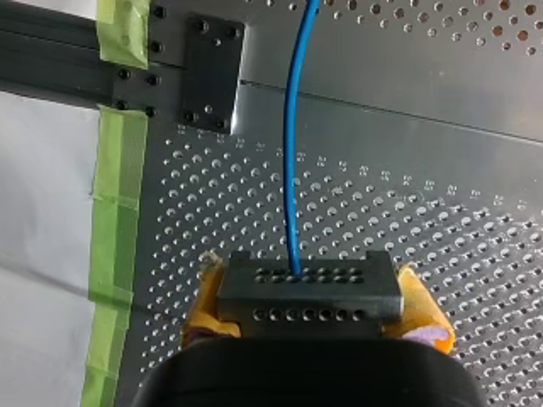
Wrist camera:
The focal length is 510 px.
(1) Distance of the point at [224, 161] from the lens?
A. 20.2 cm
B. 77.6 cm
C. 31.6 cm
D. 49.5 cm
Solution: D.
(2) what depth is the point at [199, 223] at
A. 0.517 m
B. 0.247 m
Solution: A.
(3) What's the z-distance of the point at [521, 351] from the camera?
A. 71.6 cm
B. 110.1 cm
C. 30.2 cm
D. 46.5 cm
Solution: D.
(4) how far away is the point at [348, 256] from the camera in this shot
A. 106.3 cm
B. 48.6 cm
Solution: B.
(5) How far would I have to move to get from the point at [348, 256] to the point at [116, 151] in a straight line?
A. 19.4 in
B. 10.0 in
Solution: B.
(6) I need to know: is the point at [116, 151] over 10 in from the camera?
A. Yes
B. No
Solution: A.
